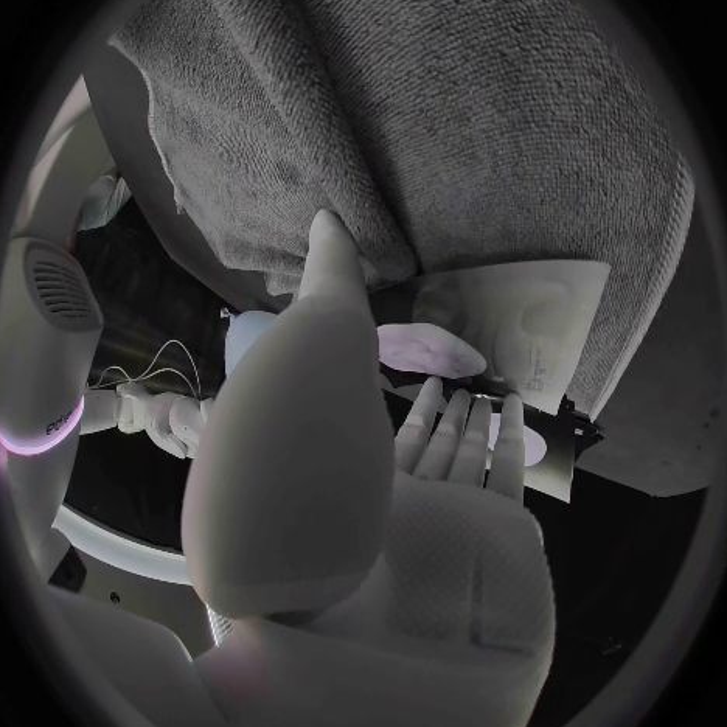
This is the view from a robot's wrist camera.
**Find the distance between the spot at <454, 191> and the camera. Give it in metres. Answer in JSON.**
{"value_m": 0.057}

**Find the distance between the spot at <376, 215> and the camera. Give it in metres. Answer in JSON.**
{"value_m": 0.075}

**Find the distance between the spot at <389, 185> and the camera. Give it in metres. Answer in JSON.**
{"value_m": 0.068}

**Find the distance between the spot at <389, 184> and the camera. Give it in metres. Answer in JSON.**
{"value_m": 0.067}

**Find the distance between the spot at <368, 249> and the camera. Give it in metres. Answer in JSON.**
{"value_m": 0.087}

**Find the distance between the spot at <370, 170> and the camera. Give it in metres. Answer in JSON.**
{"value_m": 0.066}

